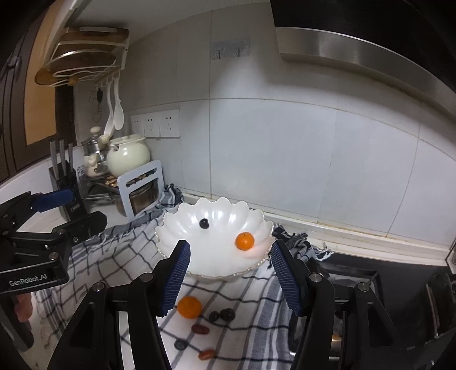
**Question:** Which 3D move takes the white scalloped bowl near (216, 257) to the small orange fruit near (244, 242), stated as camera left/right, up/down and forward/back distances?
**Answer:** Right: 68 millimetres, up: 37 millimetres and forward: 9 millimetres

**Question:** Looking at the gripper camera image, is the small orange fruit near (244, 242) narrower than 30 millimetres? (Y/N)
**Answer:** N

